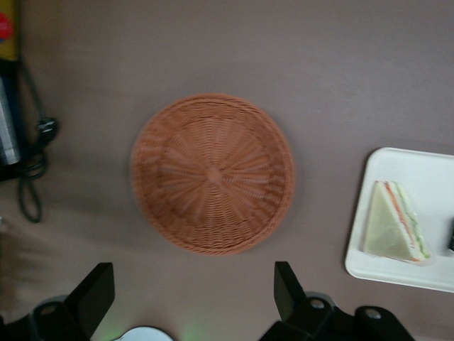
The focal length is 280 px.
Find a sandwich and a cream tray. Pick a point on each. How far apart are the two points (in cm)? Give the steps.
Sandwich: at (395, 224), depth ~ 50.8 cm
Cream tray: at (433, 178), depth ~ 51.1 cm
Difference in the image plane ~ 11.1 cm
Depth difference = 51.1 - 50.8 = 0.3 cm
Straight-line distance = sqrt(difference in the image plane**2 + depth difference**2) = sqrt(11.1**2 + 0.3**2) = 11.1 cm
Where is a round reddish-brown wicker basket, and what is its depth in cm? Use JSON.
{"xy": [213, 172], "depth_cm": 53.1}
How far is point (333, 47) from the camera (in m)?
0.484
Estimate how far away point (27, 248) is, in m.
0.614
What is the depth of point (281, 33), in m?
0.486
